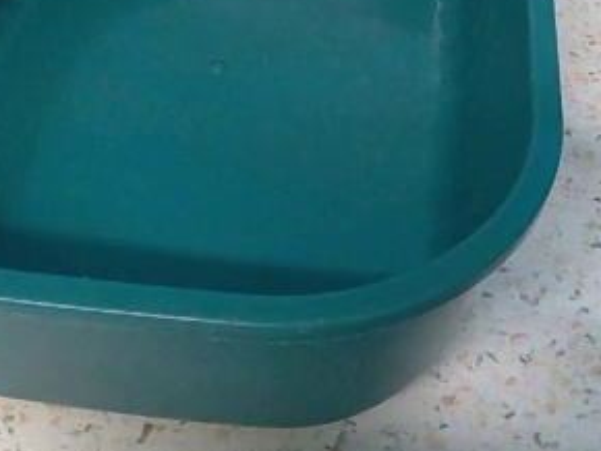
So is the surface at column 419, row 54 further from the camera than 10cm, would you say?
yep
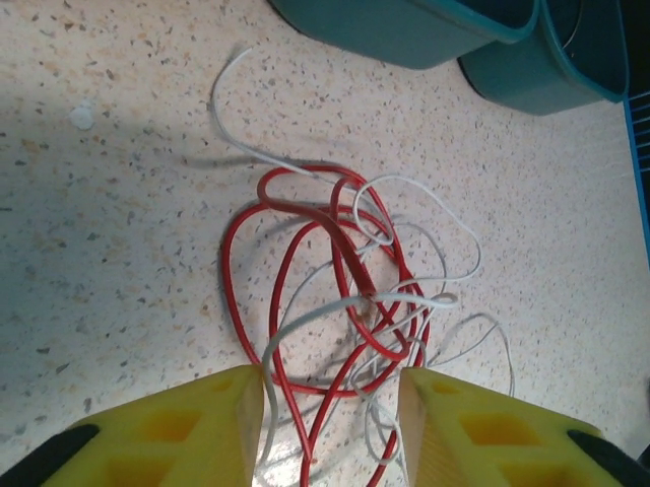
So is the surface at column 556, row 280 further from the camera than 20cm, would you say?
yep
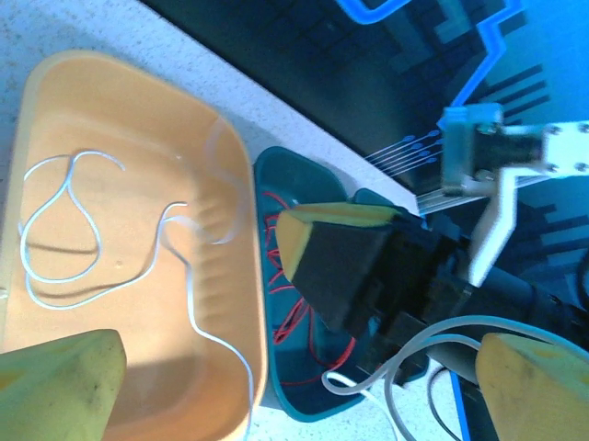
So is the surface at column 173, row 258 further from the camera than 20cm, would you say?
yep
